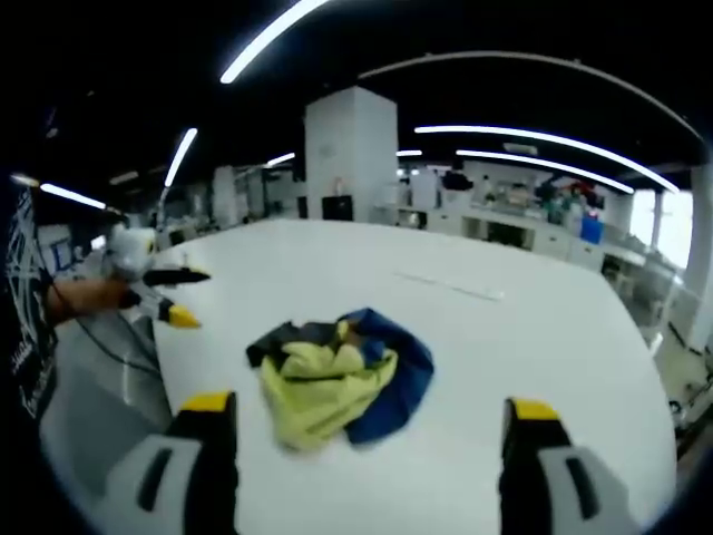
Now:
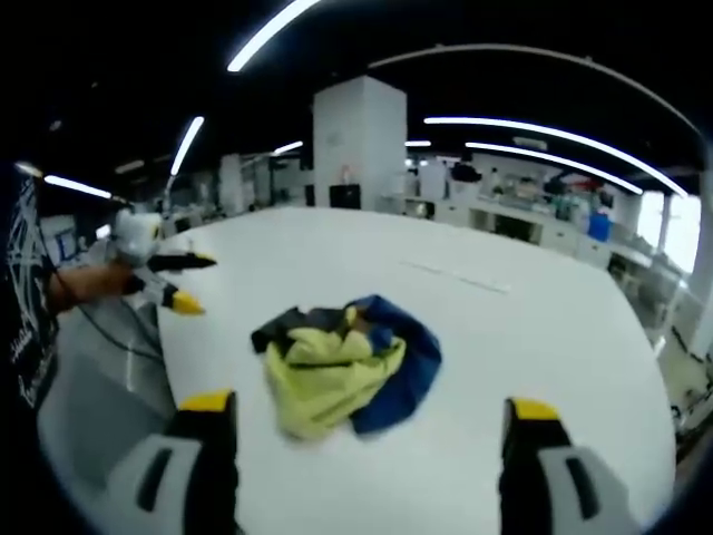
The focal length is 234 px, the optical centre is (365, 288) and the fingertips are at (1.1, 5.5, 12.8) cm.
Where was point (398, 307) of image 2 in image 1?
[390, 320]
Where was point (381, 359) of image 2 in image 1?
[374, 371]
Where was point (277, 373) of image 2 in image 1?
[273, 387]
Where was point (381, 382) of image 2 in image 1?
[374, 394]
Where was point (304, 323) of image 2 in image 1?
[298, 338]
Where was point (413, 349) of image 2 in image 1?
[405, 361]
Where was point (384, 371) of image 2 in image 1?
[377, 383]
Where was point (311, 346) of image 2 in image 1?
[305, 359]
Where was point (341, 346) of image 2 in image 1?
[334, 359]
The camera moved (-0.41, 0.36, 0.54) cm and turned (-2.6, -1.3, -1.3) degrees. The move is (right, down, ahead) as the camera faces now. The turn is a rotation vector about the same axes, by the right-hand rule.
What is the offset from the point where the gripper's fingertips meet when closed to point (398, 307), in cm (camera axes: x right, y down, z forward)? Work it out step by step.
In image 1: (390, 320)
Lens distortion: small
Without the rotation = (390, 320) rotated by (2.6, 1.3, 1.3) degrees = (395, 310)
Parallax in x = 395 - 398 = -3 px, too small to triangulate
Depth by eye ~ 32.4 cm
Right of the camera = (x - centre x) * depth / focal length = (398 - 365) * 32.4 / 234 = 4.6 cm
Down from the camera = (y - centre y) * depth / focal length = (307 - 288) * 32.4 / 234 = 2.6 cm
Offset = (right, down, depth) - fingertips = (4.6, 2.6, 32.4) - (1.1, 5.5, 12.8) = (3.5, -2.9, 19.6) cm
Between the fingers? no
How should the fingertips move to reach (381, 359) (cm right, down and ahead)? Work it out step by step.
In image 1: (374, 371)
Lens distortion: small
Without the rotation = (374, 371) rotated by (2.6, 1.3, 1.3) degrees = (377, 360)
Parallax in x = 377 - 381 = -4 px, too small to triangulate
Depth by eye ~ 25.2 cm
Right of the camera ~ 1.8 cm
Down from the camera ~ 7.8 cm
Offset = (right, down, depth) - fingertips = (1.8, 7.8, 25.2) - (1.1, 5.5, 12.8) = (0.7, 2.3, 12.4) cm
Between the fingers? no
